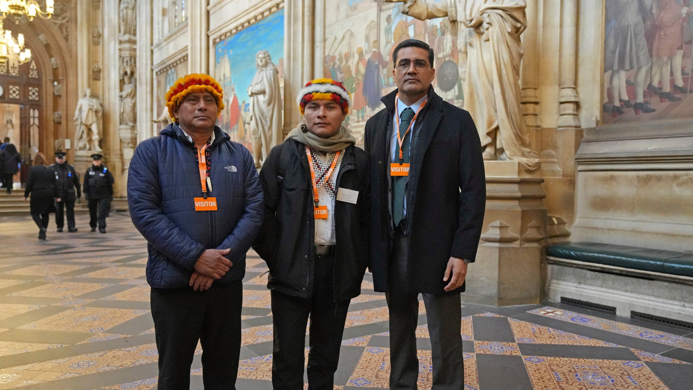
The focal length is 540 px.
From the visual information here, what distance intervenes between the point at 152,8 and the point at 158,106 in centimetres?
385

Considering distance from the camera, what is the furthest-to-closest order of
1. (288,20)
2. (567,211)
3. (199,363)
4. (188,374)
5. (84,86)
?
(84,86) → (288,20) → (567,211) → (199,363) → (188,374)

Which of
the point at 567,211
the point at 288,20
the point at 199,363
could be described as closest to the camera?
the point at 199,363

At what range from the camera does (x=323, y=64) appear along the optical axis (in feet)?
34.4

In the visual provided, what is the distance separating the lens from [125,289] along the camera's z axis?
5.77 m

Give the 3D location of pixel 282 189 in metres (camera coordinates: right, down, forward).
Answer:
(-0.29, -0.02, 2.44)

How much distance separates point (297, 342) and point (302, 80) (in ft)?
29.3

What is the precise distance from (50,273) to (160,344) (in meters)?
5.25

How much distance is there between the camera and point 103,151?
2165 centimetres

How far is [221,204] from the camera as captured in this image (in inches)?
89.1

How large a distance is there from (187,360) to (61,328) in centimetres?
254

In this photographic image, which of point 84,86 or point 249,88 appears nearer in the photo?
point 249,88

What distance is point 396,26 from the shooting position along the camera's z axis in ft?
27.8

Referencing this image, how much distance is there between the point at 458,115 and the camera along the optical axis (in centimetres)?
255

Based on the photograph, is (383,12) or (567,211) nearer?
(567,211)

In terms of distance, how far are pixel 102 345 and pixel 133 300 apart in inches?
58.0

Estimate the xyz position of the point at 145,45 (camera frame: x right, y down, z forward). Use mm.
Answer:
(-7570, -5603, 20095)

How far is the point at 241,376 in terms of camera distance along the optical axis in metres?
3.22

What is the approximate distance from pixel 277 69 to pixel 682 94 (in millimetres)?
8061

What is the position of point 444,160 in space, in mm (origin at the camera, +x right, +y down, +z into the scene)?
(447, -158, 2507)

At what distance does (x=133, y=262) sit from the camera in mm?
7613

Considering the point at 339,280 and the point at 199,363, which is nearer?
the point at 339,280

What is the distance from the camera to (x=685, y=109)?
529 centimetres
